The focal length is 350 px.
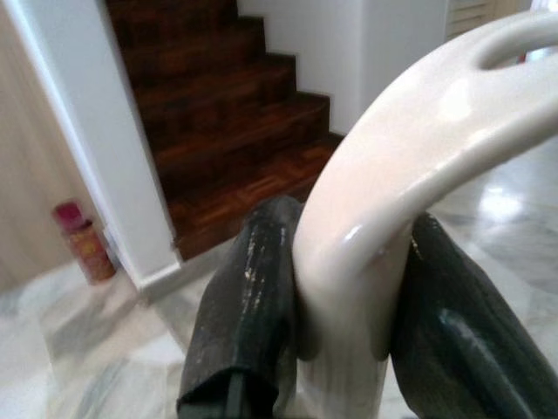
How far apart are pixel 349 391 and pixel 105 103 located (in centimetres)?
97.3

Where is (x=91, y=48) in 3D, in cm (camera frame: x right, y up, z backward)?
(-45.1, 37.2, -84.2)

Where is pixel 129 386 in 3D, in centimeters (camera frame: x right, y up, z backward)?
(-40.7, -49.2, -95.2)

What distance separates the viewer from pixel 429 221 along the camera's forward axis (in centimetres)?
7.0

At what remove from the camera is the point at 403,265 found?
62 millimetres

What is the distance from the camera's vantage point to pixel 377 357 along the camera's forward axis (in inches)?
2.78

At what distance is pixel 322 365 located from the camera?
0.070 m

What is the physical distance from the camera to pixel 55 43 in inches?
32.04

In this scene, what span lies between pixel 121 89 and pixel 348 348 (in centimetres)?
97.8

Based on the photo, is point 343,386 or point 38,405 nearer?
point 343,386

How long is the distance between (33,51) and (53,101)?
7.05 inches

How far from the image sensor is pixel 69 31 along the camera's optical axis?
81.9 cm

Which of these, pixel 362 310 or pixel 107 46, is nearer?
pixel 362 310

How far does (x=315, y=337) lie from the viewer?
66 mm

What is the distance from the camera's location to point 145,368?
98.9cm

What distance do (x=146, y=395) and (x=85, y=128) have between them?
27.78 inches

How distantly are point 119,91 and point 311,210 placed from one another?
0.968m

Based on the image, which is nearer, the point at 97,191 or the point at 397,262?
the point at 397,262

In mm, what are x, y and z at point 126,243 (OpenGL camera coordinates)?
(-461, -117, -1063)

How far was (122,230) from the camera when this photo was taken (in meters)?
1.035

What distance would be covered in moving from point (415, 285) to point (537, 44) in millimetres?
50
